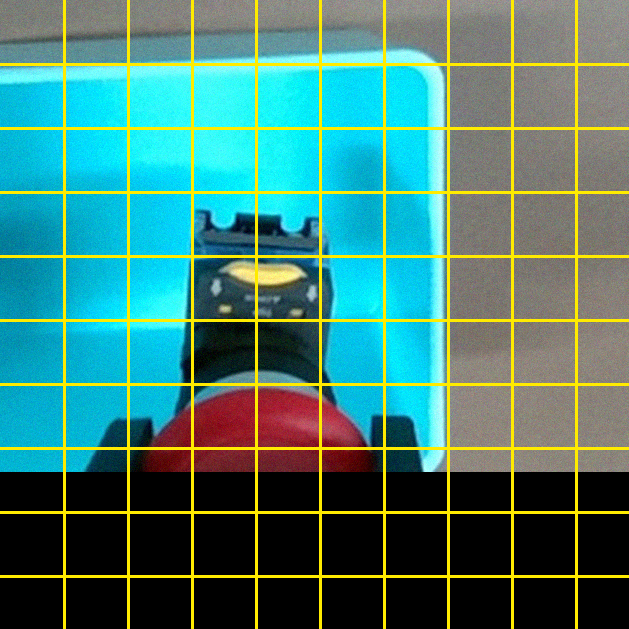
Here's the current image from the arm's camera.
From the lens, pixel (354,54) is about one hundred ninety millimetres away.
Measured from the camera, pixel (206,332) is one hundred sixty-eight millimetres away.
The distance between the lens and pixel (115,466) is one hundred forty-seven millimetres.
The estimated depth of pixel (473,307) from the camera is two hundred ninety-two millimetres.
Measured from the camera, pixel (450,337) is two hundred ninety-five millimetres away.
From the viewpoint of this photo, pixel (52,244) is two hundred seventy-five millimetres away.
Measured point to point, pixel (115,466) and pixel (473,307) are one hundred sixty-seven millimetres apart.
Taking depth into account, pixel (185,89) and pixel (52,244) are sixty-three millimetres apart.
